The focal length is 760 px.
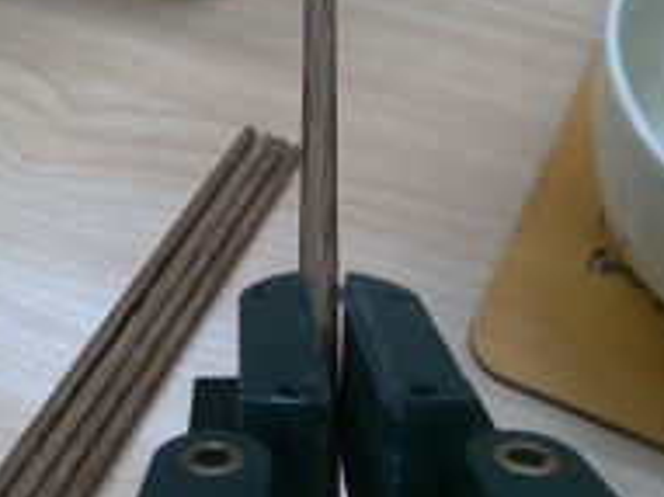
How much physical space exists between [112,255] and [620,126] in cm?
14.1

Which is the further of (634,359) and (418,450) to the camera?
(634,359)

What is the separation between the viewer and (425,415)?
0.257 feet

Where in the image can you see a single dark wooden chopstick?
[321,64]

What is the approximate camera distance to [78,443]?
0.186 meters

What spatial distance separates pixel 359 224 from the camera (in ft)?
0.744

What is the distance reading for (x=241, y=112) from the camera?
25.2 cm

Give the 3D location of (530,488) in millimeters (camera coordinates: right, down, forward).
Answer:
(17, 21, 68)

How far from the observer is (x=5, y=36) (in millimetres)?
278

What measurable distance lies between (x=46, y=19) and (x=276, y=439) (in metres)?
0.252

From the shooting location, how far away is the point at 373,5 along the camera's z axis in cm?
27.9

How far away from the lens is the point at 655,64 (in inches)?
8.03

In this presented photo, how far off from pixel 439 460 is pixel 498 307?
13.3cm

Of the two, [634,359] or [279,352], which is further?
[634,359]

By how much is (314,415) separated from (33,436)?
136 millimetres

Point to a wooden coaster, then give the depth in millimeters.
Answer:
[582,342], 201 millimeters

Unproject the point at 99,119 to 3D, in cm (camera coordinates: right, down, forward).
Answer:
(-8.0, -4.4, 25.3)

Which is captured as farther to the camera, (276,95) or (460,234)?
(276,95)

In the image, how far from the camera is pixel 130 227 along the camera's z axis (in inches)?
8.98
